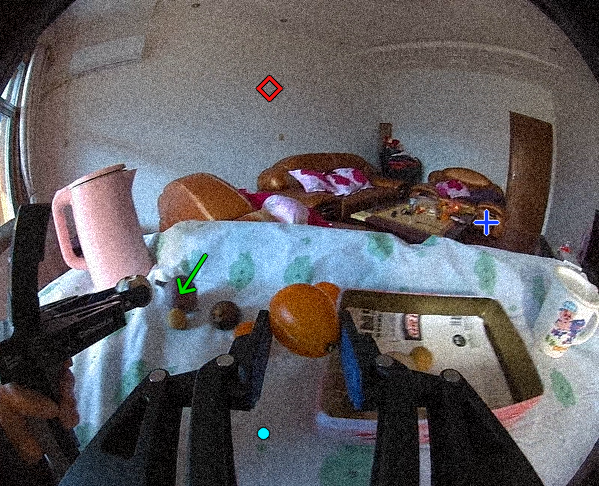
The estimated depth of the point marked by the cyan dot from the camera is 14.0 cm.
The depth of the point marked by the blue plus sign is 232.8 cm.
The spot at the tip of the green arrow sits 25.7 cm from the camera.
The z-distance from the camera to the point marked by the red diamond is 226.5 cm.
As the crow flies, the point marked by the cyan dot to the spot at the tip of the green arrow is 19.3 cm.
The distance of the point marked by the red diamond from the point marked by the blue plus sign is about 331.1 cm.
